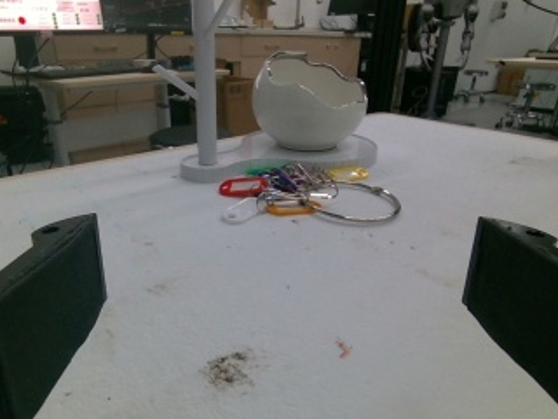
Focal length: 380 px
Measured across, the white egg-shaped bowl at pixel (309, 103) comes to 12 centimetres.
